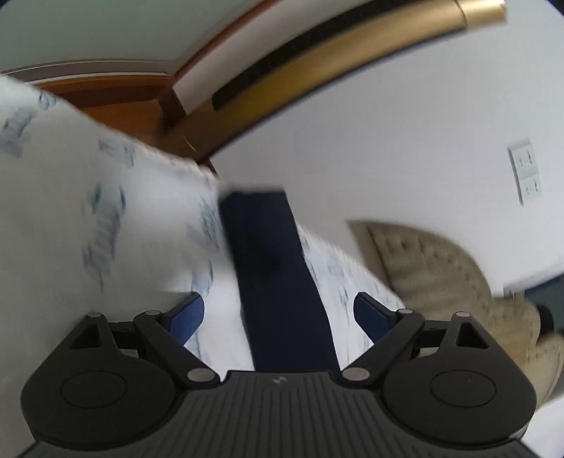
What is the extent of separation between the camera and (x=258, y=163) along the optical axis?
727 millimetres

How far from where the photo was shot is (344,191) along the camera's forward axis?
674 mm

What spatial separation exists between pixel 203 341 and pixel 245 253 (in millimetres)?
64

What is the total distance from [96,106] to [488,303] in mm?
1333

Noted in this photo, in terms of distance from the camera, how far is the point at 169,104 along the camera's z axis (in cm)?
75.8

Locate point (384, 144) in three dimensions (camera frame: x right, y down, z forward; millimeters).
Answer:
(255, -225, 581)

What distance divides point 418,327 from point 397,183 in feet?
2.005

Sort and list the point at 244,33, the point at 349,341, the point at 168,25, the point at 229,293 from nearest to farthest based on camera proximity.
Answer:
the point at 229,293 → the point at 349,341 → the point at 168,25 → the point at 244,33

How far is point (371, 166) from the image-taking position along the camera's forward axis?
619mm

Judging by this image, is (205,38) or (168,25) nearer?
(168,25)

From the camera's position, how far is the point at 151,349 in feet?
0.234

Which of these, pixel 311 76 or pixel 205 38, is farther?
pixel 205 38

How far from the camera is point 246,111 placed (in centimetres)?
55.2

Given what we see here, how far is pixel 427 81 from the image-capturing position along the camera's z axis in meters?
0.468

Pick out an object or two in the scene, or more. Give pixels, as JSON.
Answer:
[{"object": "quilt", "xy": [105, 218]}]

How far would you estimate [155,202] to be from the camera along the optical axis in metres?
0.128

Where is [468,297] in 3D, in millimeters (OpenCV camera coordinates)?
(565, 183, 629)

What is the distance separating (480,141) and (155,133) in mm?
943
